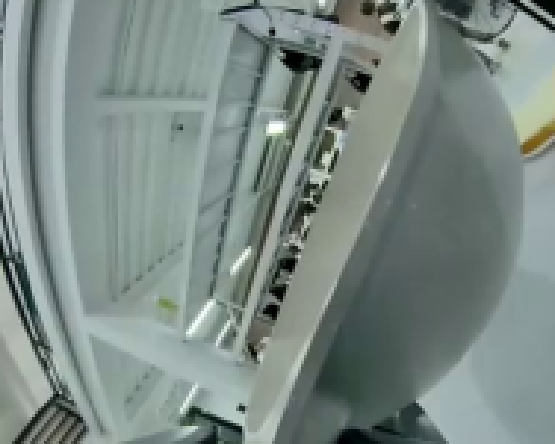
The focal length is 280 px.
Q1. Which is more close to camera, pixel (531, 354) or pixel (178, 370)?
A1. pixel (531, 354)

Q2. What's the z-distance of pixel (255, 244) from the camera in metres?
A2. 6.59

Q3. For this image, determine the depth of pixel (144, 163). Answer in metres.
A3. 2.59

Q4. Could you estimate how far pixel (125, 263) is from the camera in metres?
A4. 2.72

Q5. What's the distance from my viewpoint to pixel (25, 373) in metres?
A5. 2.56

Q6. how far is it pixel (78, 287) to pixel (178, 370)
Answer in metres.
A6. 0.95

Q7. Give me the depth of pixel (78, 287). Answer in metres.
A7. 1.78

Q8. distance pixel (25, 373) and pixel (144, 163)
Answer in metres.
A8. 3.04

